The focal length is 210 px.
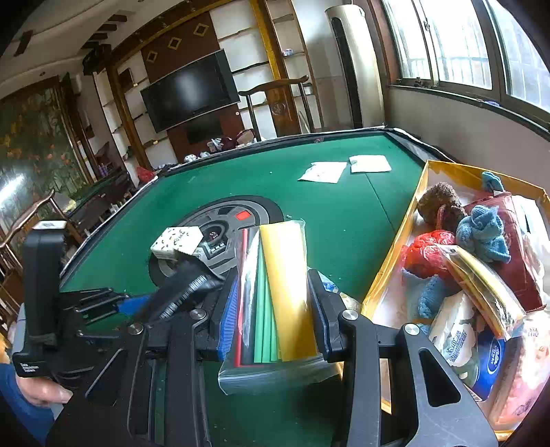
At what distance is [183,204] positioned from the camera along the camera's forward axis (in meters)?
0.445

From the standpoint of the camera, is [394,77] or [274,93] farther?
[394,77]

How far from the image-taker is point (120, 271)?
0.300m

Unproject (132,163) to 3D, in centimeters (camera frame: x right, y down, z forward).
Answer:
(-203.8, -90.0, 252.9)

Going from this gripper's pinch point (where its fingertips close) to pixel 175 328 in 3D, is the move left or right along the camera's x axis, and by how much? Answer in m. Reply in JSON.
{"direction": "left", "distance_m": 0.037}

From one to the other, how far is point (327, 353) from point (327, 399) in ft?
0.299

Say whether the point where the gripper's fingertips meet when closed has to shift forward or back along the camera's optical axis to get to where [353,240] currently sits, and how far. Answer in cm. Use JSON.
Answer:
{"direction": "forward", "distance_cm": 10.2}

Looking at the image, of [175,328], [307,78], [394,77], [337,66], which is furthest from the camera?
[337,66]

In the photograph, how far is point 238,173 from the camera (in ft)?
1.673

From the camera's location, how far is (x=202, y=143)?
238.6 cm

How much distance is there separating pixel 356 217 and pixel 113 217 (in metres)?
0.645

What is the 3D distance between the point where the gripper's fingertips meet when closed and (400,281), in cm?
11.7

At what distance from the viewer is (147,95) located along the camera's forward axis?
192.2 centimetres

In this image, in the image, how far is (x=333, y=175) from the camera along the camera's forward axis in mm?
370

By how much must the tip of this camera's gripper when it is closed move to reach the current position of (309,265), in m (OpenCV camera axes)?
(0.039, 0.007, 0.092)

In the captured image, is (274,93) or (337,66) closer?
(274,93)

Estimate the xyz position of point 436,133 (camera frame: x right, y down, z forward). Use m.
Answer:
(1.104, -0.610, 1.004)

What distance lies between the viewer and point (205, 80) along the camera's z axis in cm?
183.8

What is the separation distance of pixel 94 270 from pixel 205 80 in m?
2.270

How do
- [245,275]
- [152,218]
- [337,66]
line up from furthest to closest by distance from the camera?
1. [337,66]
2. [152,218]
3. [245,275]

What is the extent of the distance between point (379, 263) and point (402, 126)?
1.870 meters

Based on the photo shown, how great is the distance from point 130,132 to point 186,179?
101.97 inches

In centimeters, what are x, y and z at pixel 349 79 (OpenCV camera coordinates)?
(69.4, -129.3, 148.2)

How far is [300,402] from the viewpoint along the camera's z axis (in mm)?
111

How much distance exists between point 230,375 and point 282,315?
0.135 ft

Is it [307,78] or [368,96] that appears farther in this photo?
[368,96]

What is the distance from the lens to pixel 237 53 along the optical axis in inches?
67.50
